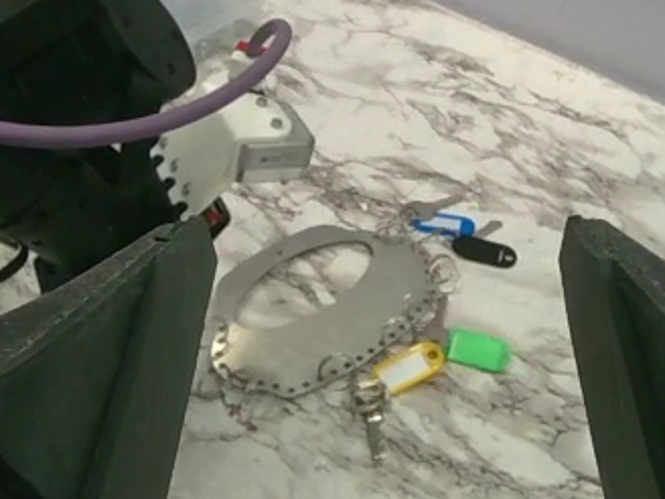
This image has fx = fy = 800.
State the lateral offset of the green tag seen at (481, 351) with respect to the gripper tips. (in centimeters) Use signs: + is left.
-5.0
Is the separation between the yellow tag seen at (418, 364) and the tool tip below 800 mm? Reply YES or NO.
YES.
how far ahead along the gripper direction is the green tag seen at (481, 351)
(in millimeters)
143
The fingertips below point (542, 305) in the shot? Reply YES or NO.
NO.
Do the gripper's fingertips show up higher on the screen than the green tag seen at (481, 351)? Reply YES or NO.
YES.
